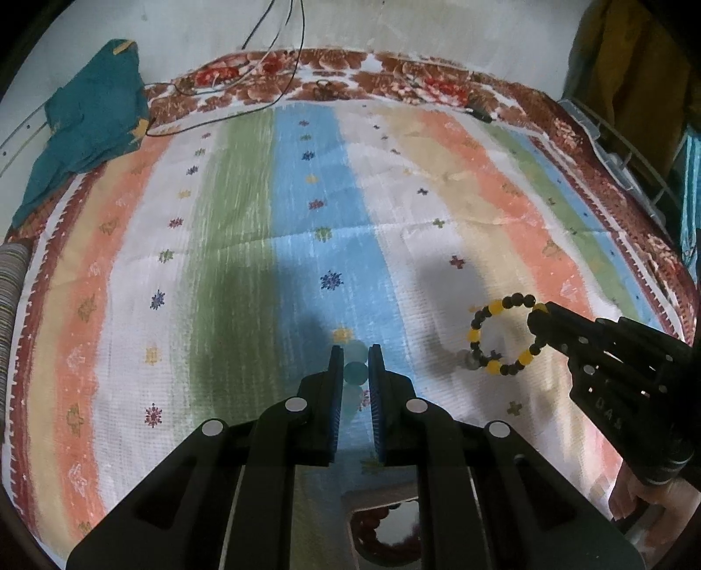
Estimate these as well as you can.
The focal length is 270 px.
### quick q: the spot at (507,416) under 9 centimeters from the cam? (Y/N)
N

### Depth to the spot at (416,208), please. In cm, please. Roughly is fine.
33

### What's the as-the-crow-flies distance from the spot at (416,208) to the spot at (132,204) (cm)? Roughly is fine.
42

